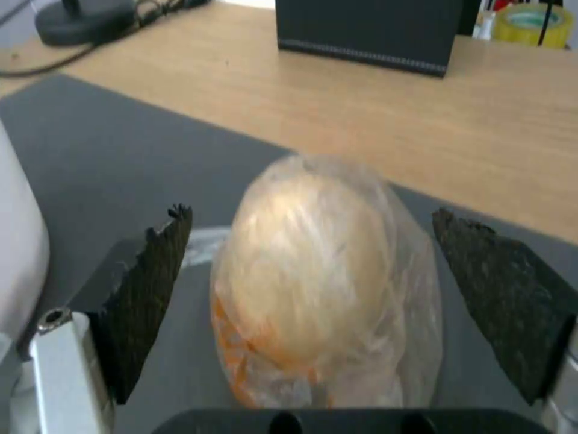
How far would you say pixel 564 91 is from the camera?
0.267m

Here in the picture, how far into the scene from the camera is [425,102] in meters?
0.271

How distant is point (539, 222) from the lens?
0.180 meters

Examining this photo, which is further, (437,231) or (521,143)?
(521,143)

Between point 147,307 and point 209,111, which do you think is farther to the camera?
point 209,111

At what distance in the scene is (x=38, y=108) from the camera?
314mm

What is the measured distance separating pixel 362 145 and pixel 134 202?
17.9cm

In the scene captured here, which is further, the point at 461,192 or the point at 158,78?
the point at 158,78

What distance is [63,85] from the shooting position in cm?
34.3

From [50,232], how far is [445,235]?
245 mm

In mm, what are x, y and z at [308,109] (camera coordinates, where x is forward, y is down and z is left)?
(277, -76, -18)

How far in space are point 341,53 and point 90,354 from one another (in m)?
0.333

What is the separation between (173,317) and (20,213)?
101 millimetres

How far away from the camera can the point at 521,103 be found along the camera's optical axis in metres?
0.260

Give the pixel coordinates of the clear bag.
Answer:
(326, 289)

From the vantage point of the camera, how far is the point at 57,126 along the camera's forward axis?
0.289m

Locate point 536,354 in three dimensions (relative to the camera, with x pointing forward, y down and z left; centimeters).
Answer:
(7.4, 2.6, -6.4)

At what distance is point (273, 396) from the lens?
11.1 centimetres
